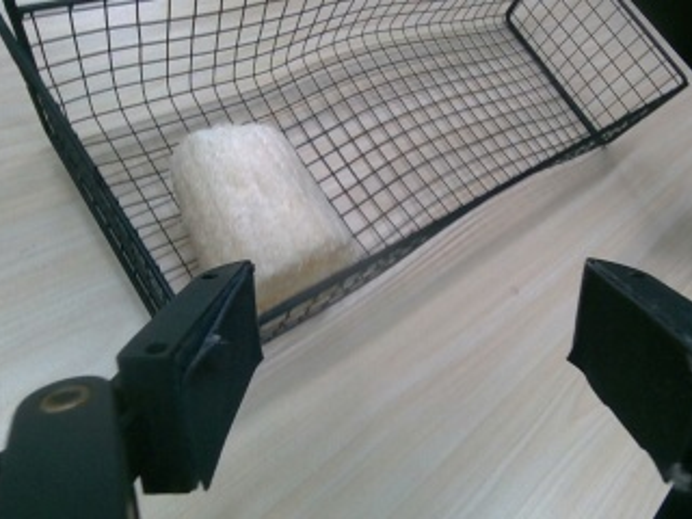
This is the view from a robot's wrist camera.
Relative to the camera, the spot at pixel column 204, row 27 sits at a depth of 11.4 in.
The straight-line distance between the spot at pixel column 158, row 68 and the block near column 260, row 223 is 5.6 in.
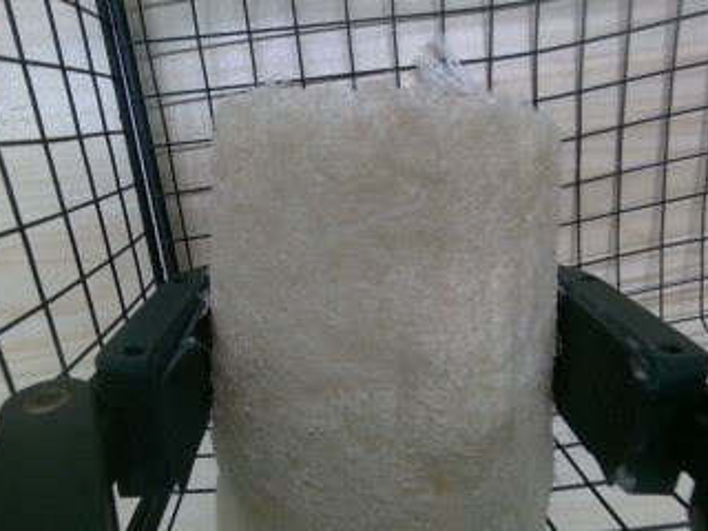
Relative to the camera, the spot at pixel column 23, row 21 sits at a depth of 4.7 in.
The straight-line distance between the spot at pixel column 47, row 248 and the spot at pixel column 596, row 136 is 6.4 in.
